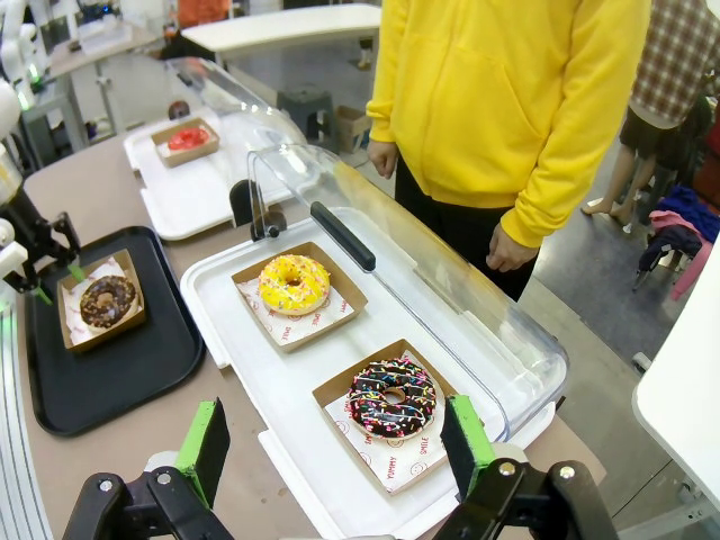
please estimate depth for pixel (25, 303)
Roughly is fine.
51 cm.
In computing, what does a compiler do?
It translates source code written by a programmer into a lower-level form, such as machine code.
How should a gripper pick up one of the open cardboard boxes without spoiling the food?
Grip its sides gently and keep it level.
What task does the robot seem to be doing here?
It seems to be handling or serving boxed donuts from trays.
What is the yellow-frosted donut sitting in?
It is sitting in a small, open cardboard box lined with printed paper.
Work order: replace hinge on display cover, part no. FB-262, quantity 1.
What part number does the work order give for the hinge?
The part number is FB-262.
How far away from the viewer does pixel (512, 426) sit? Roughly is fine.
29 cm.
